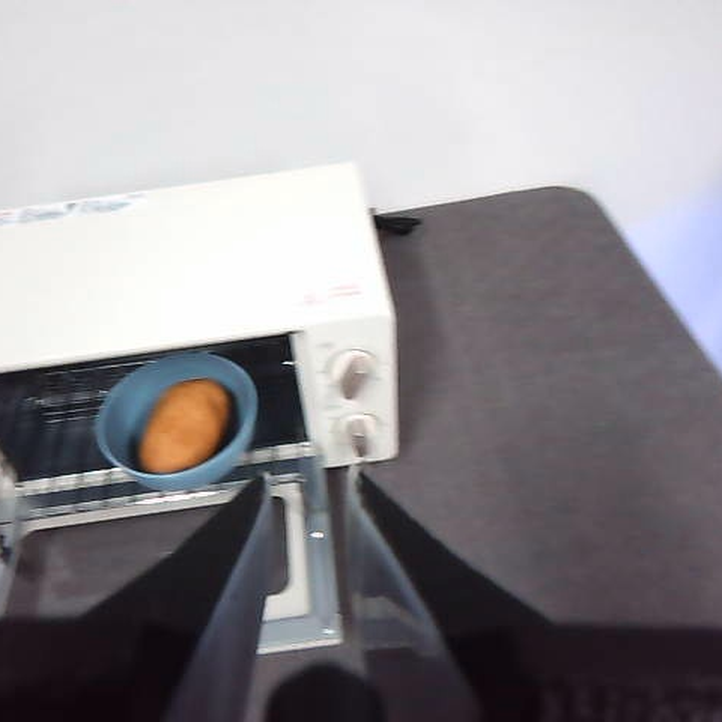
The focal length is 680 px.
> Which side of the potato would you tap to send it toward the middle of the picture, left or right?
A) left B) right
A
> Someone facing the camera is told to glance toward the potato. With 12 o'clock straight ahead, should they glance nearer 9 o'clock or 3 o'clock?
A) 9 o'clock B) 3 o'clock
B
